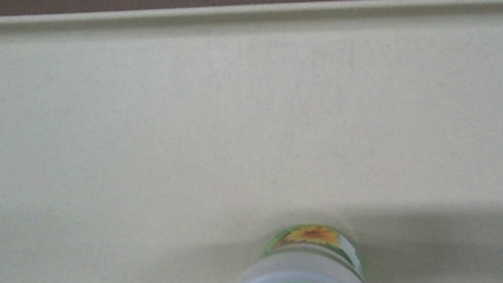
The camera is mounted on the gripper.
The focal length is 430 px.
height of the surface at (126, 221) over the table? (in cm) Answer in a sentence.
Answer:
It's 0.0cm up.
